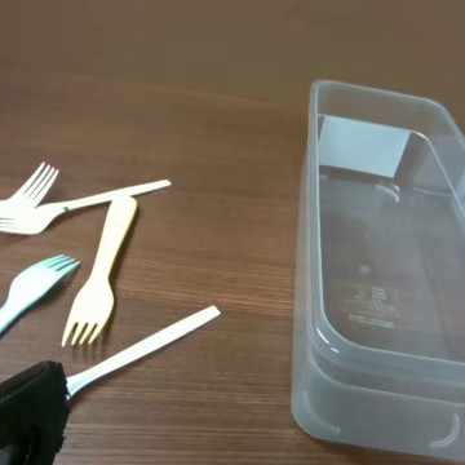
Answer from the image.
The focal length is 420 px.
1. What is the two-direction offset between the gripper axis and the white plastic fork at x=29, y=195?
left by 20.5 cm; down by 5.5 cm
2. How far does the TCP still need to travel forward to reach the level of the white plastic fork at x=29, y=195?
approximately 26.3 cm
